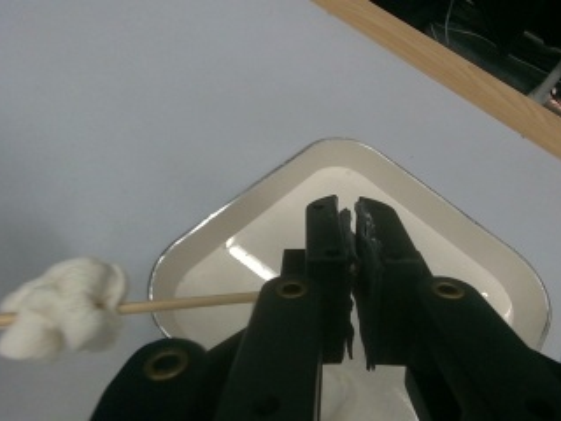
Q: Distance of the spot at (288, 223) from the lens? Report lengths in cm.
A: I'd estimate 20.6 cm.
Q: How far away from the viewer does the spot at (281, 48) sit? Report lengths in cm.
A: I'd estimate 30.2 cm.
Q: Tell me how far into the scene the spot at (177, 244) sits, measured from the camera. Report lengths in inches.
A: That's 6.7 in.
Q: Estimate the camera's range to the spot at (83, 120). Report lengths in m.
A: I'd say 0.232 m.
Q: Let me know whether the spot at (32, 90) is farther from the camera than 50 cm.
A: nope
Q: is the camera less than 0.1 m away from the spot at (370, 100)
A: nope
